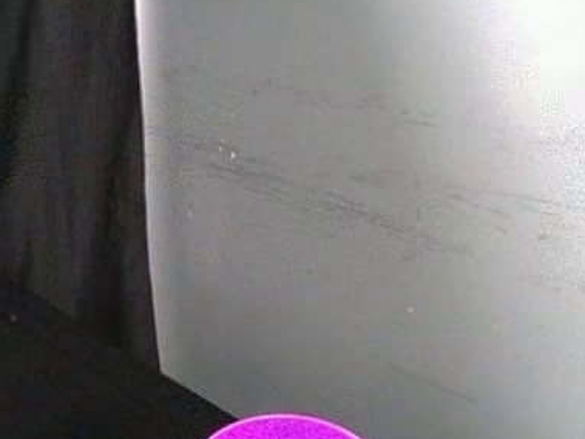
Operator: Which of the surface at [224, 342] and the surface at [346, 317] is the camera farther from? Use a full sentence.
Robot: From the camera's viewpoint, the farther of the surface at [224, 342] and the surface at [346, 317] is the surface at [224, 342].
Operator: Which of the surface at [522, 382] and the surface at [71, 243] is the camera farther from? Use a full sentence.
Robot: From the camera's viewpoint, the farther of the surface at [522, 382] and the surface at [71, 243] is the surface at [71, 243].
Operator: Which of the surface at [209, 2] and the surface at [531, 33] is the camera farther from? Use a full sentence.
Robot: From the camera's viewpoint, the farther of the surface at [209, 2] and the surface at [531, 33] is the surface at [209, 2].
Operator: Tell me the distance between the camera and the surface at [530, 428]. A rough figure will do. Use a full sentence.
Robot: The estimated depth of the surface at [530, 428] from the camera is 73 centimeters.
